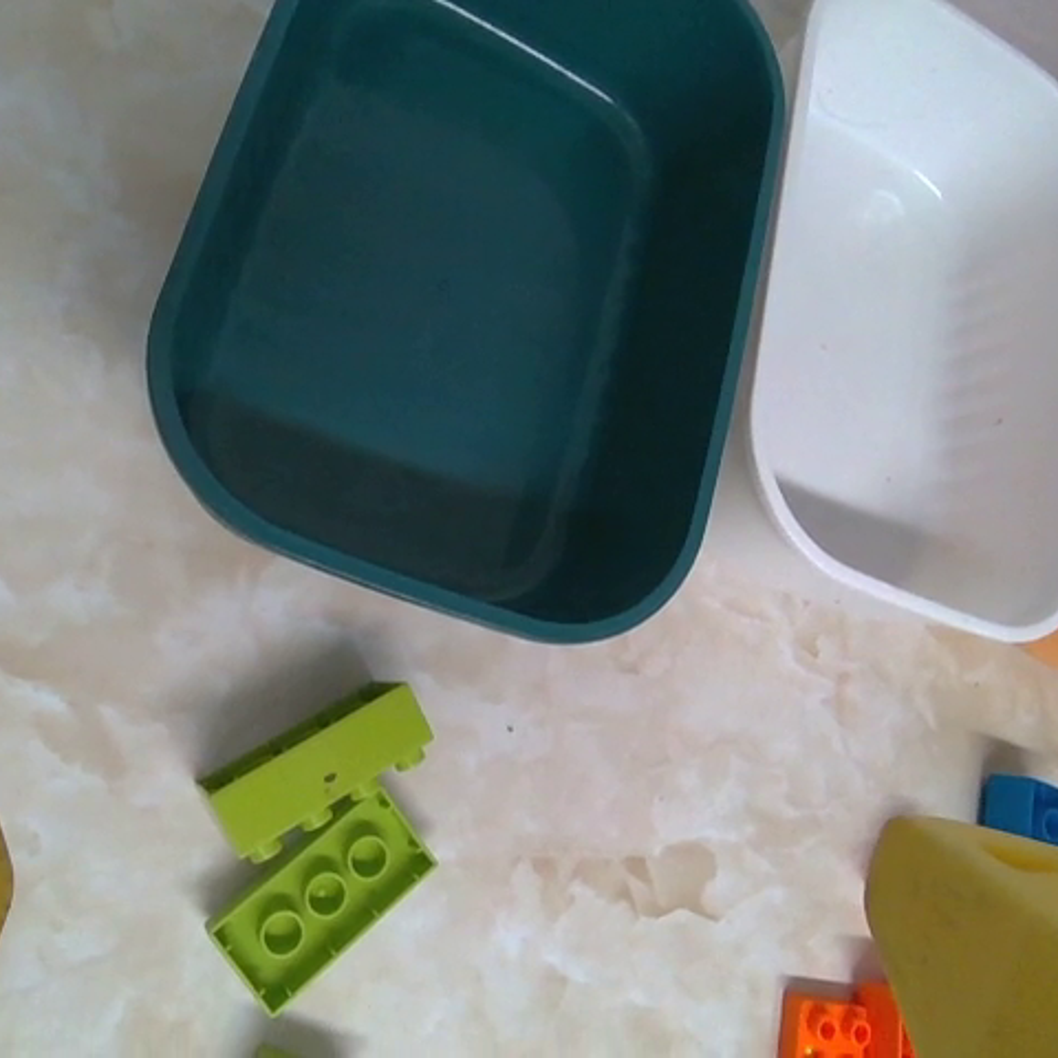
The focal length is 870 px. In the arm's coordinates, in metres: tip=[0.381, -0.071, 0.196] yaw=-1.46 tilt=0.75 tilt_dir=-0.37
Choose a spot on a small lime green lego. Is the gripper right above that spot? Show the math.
Small lime green lego: pixel (287, 783)
Going straight down, the gripper lands at: (194, 759)
Offset right in the picture: about 0.021 m
Offset up in the picture: about -0.005 m
Picture right, in the arm's axes = (cos(yaw), sin(yaw)) = (cos(-1.46), sin(-1.46)) = (0.111, -0.994)
Picture up, in the arm's axes = (-sin(yaw), cos(yaw)) = (0.994, 0.111)
Move = offset right * picture right + offset up * picture up = 0.021 * (0.111, -0.994) + (-0.005) * (0.994, 0.111) = (-0.003, -0.021) m
Goal = tip + move = (0.381, -0.071) + (-0.003, -0.021) = (0.378, -0.092) m
Length of the move = sqrt((-0.003)^2 + (-0.021)^2) = 0.021 m
Lined up (within 0.02 m)? 0.021 >= 0.02, so no
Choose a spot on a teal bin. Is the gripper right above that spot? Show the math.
Teal bin: pixel (455, 309)
Going straight down, the gripper lands at: (194, 759)
Offset right in the picture: about 0.081 m
Offset up in the picture: about 0.155 m
Picture right, in the arm's axes = (cos(yaw), sin(yaw)) = (cos(-1.46), sin(-1.46)) = (0.111, -0.994)
Picture up, in the arm's axes = (-sin(yaw), cos(yaw)) = (0.994, 0.111)
Move = offset right * picture right + offset up * picture up = 0.081 * (0.111, -0.994) + 0.155 * (0.994, 0.111) = (0.163, -0.063) m
Goal = tip + move = (0.381, -0.071) + (0.163, -0.063) = (0.544, -0.134) m
Length of the move = sqrt(0.163^2 + (-0.063)^2) = 0.175 m
Lined up (within 0.02 m)? 0.175 >= 0.02, so no
